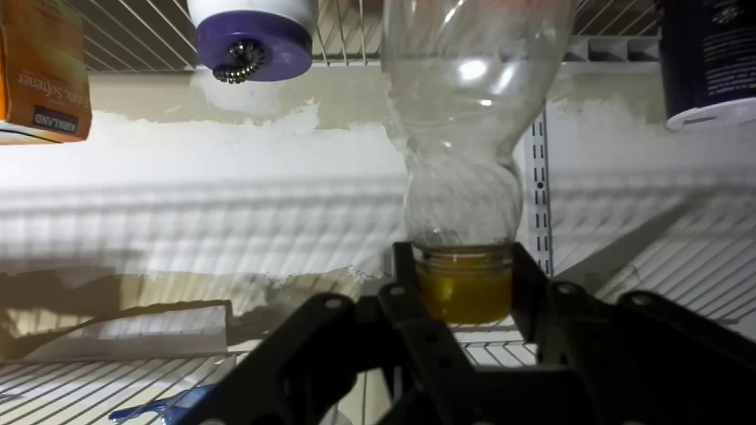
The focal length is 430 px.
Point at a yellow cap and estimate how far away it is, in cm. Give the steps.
Pixel: (464, 295)
Opposite edges: (463, 324), (464, 246)
Size in the image = sqrt((464 - 463)**2 + (324 - 246)**2) = 78 px
Actual size ~ 2.7 cm
Distance = focal length * actual size / size in the image = 430 * 2.7 / 78 = 14.9 cm
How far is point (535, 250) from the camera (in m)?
0.600
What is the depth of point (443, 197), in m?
0.155
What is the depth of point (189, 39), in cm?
51.6
